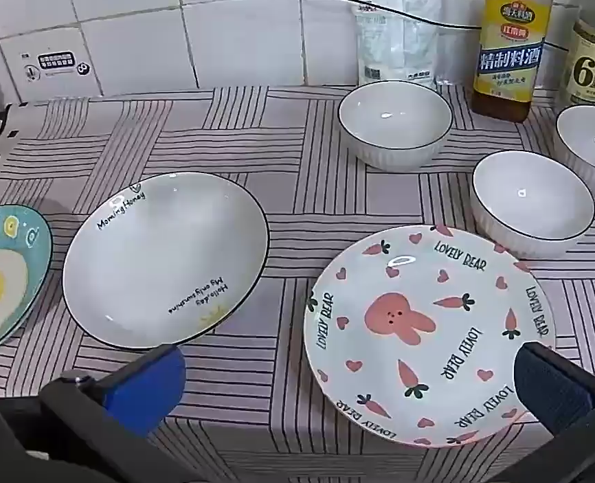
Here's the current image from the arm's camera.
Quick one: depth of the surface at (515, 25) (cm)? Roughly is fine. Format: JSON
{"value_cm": 48}
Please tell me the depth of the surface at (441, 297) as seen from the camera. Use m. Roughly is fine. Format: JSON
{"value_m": 0.42}
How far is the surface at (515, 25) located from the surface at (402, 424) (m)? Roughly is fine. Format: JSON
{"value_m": 0.42}
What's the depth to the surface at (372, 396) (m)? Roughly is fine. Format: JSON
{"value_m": 0.37}
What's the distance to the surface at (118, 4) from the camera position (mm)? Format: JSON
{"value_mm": 586}
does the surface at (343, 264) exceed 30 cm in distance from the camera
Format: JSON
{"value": true}
